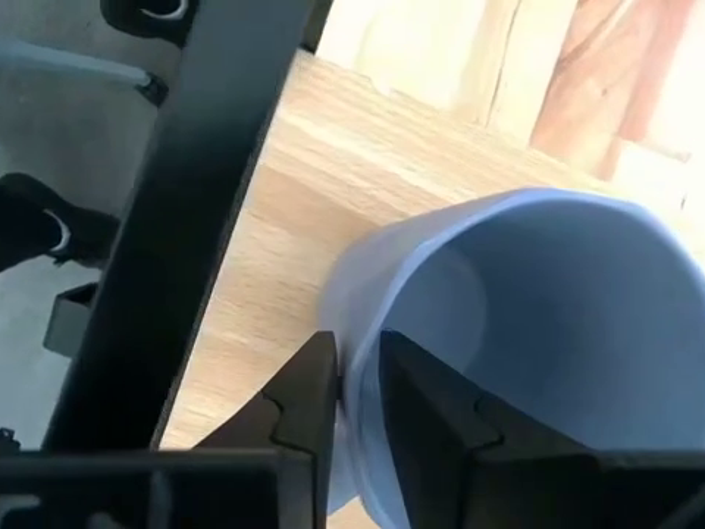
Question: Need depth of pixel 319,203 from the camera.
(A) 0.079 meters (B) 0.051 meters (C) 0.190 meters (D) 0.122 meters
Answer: (C)

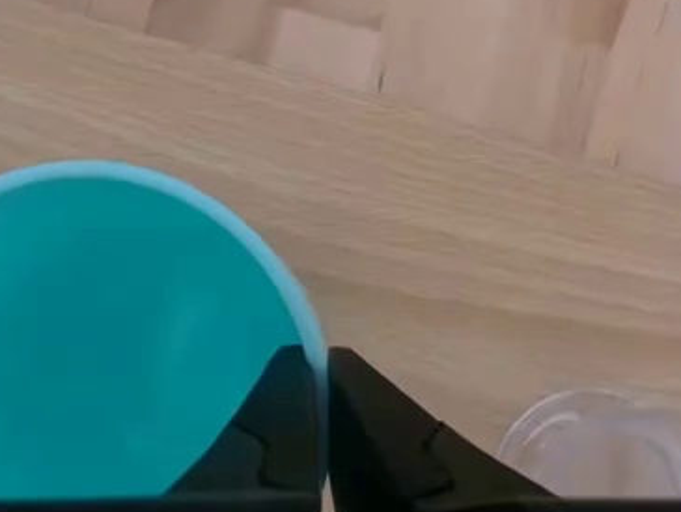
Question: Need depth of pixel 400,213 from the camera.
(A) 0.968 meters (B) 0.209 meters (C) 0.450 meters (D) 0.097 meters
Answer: (B)

